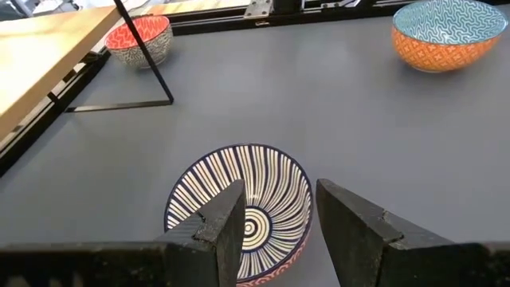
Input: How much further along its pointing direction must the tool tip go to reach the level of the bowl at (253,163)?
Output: 13.3 cm.
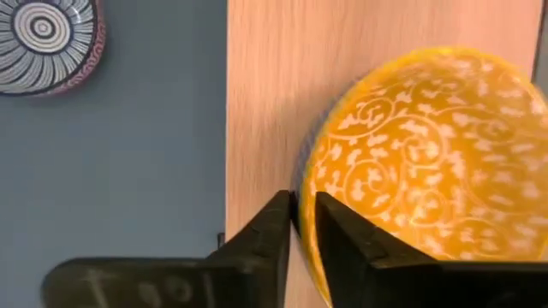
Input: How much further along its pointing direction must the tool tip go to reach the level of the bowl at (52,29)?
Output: 14.9 cm.
